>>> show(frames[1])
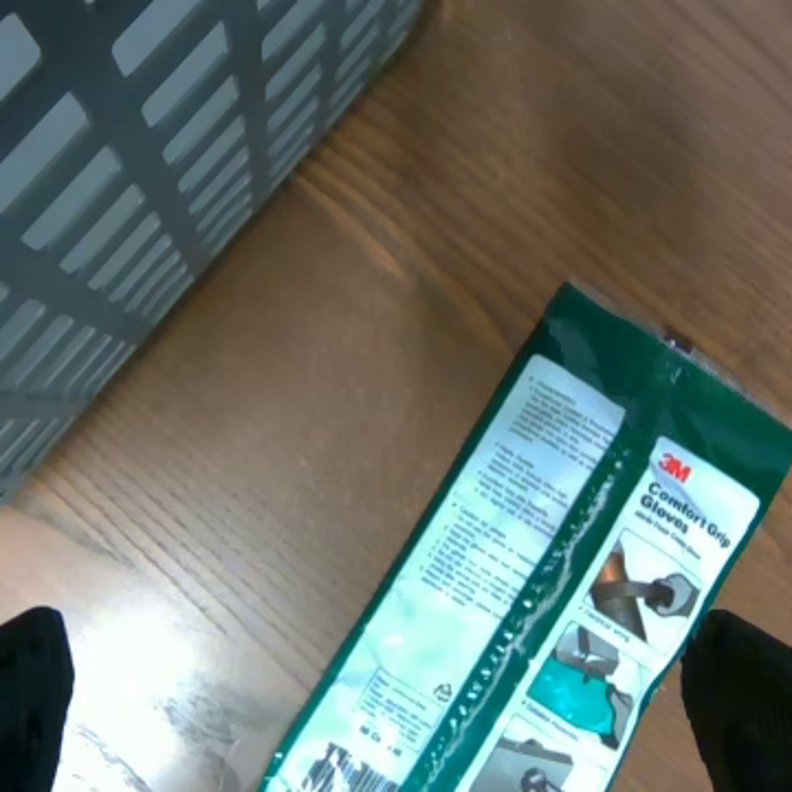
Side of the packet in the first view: right.
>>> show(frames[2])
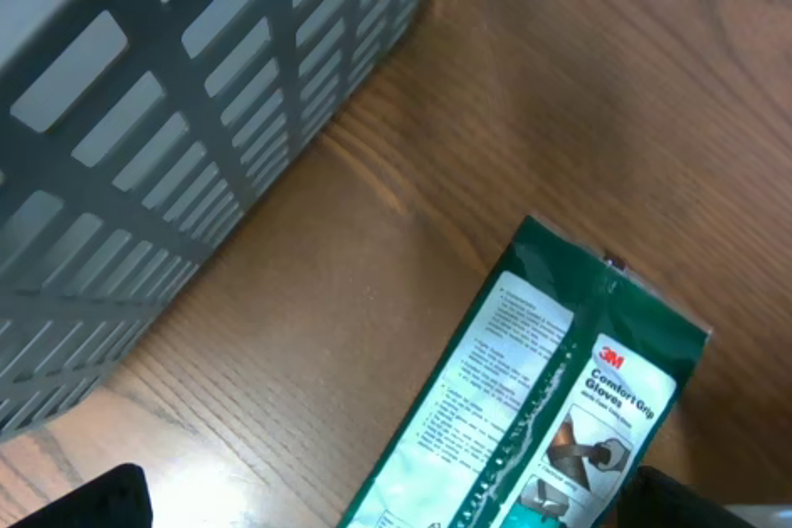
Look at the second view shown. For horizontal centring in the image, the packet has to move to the left.
